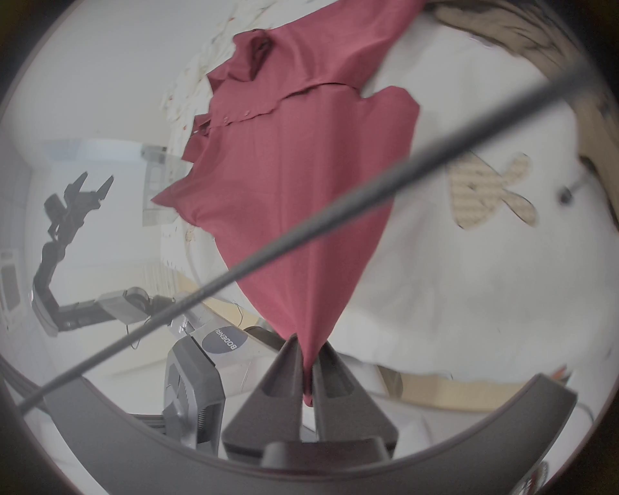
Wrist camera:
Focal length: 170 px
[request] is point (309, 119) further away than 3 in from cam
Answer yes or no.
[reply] yes
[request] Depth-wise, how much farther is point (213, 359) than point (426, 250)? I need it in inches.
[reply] about 2.3 in
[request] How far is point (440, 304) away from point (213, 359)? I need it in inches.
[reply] about 11.3 in
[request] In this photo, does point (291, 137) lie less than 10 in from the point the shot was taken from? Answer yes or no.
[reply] yes
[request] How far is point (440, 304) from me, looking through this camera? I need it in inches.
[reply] about 5.0 in
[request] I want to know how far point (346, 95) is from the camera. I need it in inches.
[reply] about 5.0 in
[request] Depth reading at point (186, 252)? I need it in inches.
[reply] about 17.6 in
